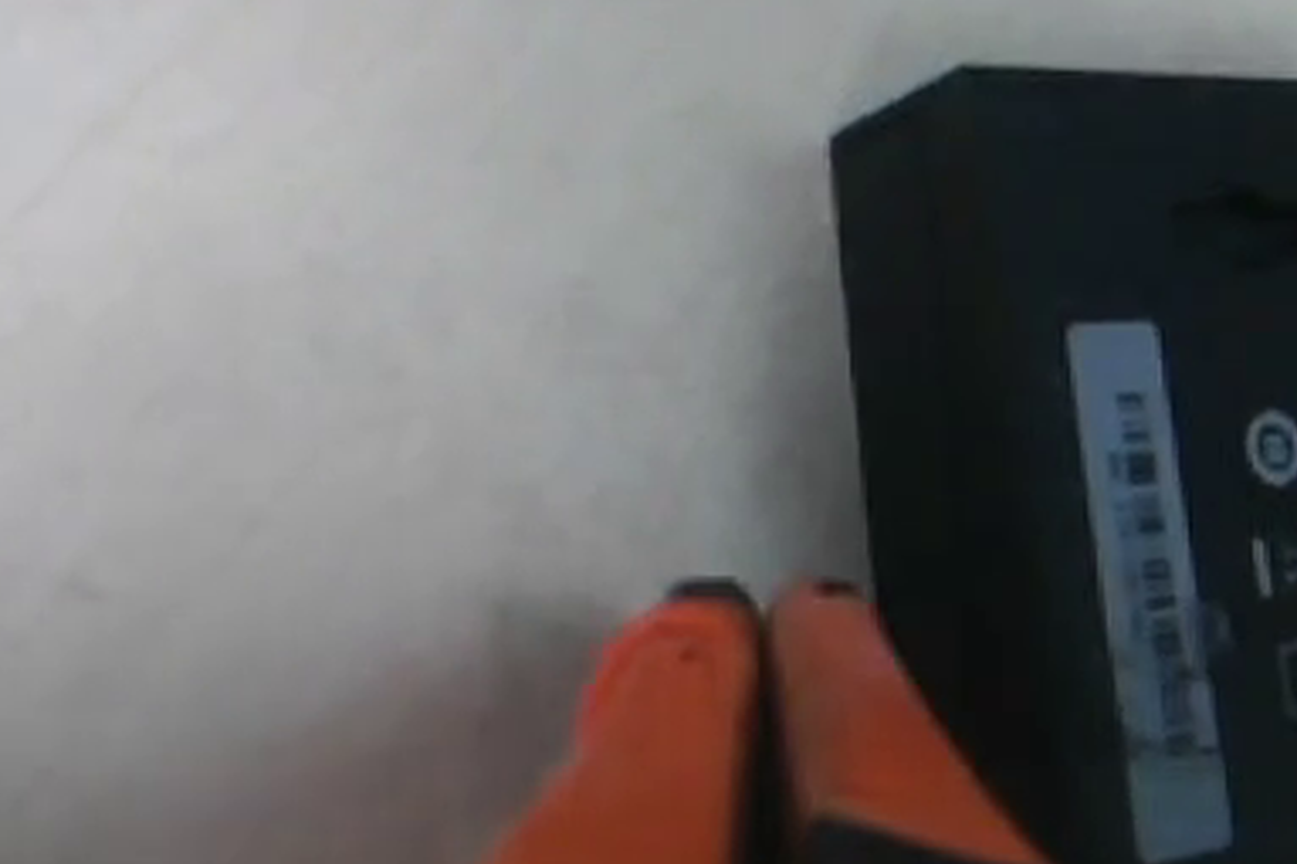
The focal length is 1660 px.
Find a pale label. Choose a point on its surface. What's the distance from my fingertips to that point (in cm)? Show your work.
Where the fingertips would meet: pixel (776, 701), depth ≈ 12.0 cm
Pale label: pixel (1153, 587), depth ≈ 11.9 cm
Forward = object depth - fingertip depth = 11.9 - 12.0 = -0.1 cm
Right of the fingertips ≈ 2.7 cm
Down from the fingertips ≈ -0.8 cm
Straight-line distance = sqrt(forward^2 + right^2 + down^2) = sqrt((-0.1)^2 + 2.7^2 + (-0.8)^2) = 2.8 cm
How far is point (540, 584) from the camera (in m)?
0.124
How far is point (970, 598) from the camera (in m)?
0.122
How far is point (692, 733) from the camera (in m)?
0.092
